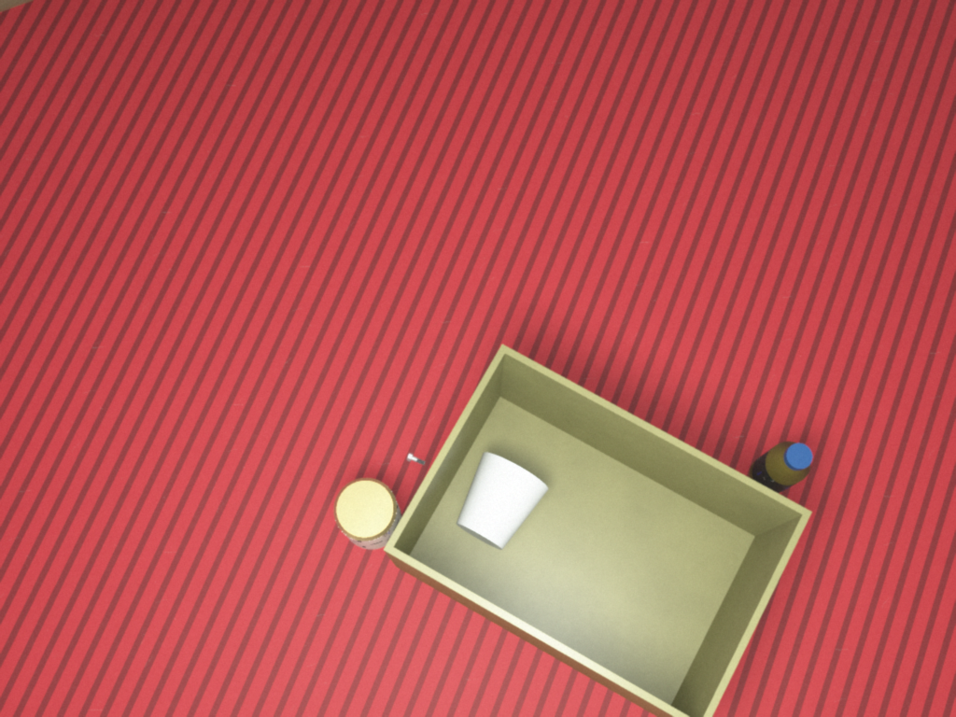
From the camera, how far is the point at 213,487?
1.48 meters

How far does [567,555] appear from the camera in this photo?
1.46 m

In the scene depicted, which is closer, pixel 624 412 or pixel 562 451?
pixel 624 412

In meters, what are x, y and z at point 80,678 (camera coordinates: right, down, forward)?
(-0.481, 0.387, 1.422)

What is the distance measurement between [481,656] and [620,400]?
0.37 metres

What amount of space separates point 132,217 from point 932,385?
1.08m

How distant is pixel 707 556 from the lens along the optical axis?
57.51 inches

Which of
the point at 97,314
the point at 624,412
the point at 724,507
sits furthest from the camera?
the point at 97,314

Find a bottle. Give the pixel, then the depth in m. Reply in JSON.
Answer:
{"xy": [782, 466], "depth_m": 1.373}

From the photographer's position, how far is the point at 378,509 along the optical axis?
136.6 cm

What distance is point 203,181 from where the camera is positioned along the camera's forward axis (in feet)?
5.21

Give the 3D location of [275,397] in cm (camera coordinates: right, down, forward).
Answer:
(-26.0, 5.0, 151.2)

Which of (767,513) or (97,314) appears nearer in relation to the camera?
(767,513)

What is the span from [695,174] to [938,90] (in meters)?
0.37

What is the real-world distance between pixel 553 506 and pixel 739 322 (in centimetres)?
34.8

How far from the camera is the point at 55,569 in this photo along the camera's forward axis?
1.46 metres

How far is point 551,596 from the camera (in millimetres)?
1447

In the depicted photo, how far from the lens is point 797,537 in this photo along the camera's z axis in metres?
1.25
